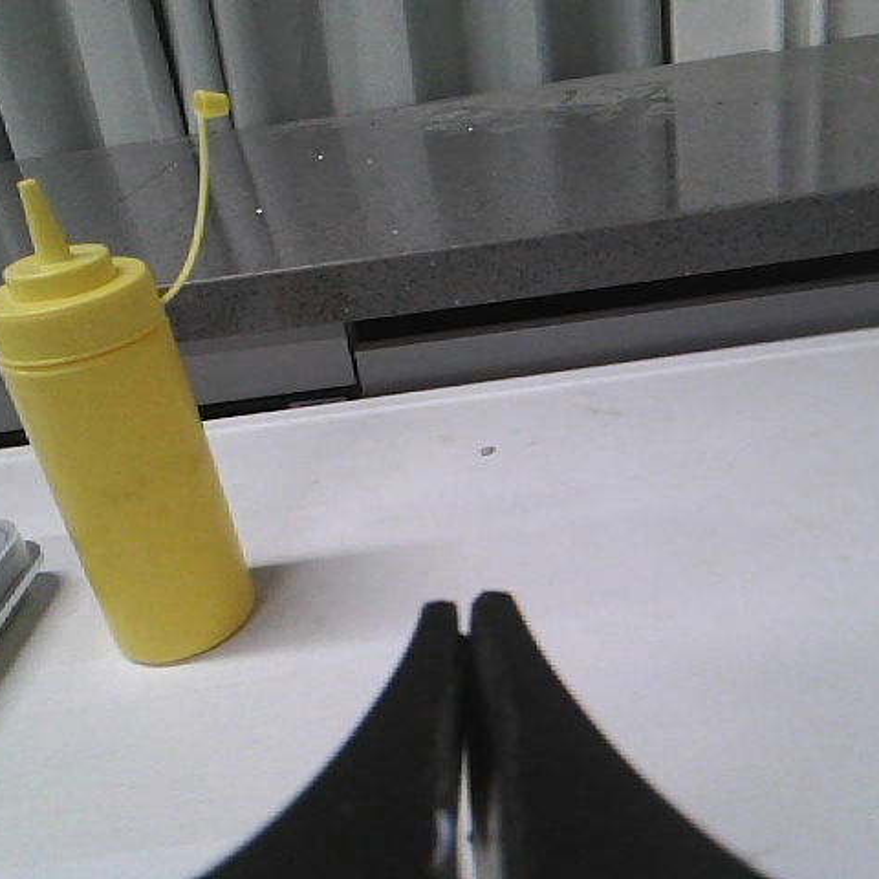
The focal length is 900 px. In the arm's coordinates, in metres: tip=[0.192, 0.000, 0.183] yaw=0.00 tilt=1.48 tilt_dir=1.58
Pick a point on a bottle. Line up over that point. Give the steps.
Bottle: at (79, 328)
Spot straight below the gripper: below the image
Error right in the image ~ -0.139 m
Error up in the image ~ 0.200 m
Image right, in the arm's axes = (cos(yaw), sin(yaw)) = (cos(0.00), sin(0.00)) = (1.000, 0.000)
Image up, in the arm's axes = (-sin(yaw), cos(yaw)) = (0.000, 1.000)
Move = error right * image right + error up * image up = -0.139 * (1.000, 0.000) + 0.200 * (0.000, 1.000) = (-0.139, 0.200) m
Target = tip + move = (0.192, 0.000) + (-0.139, 0.200) = (0.053, 0.200) m
Length of the move = sqrt((-0.139)**2 + 0.200**2) = 0.244 m
Lined up before moving (within 0.02 m)? 0.244 >= 0.02, so no
